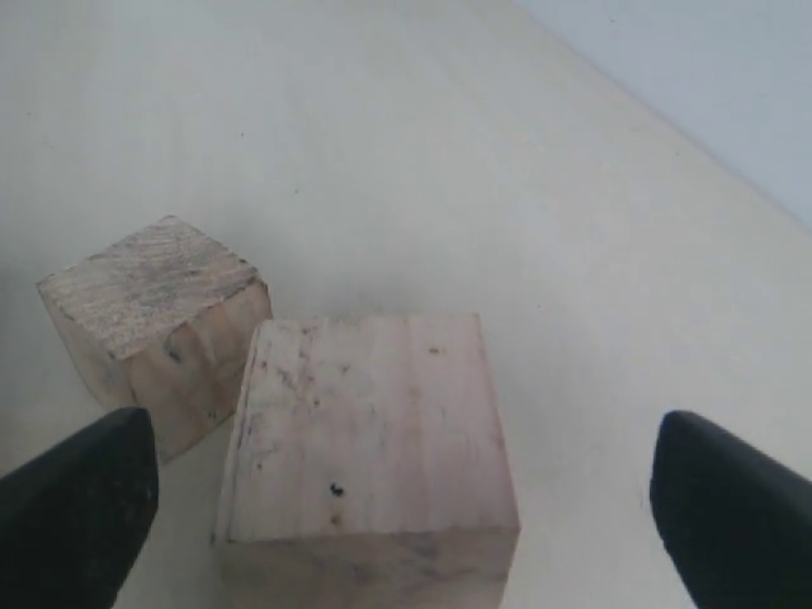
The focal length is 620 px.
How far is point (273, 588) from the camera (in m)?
0.131
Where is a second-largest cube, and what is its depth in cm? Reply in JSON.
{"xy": [369, 433], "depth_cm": 13.7}
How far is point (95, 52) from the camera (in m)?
0.448
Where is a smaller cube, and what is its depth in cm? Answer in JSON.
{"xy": [154, 319], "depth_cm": 17.9}
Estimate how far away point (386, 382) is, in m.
0.148
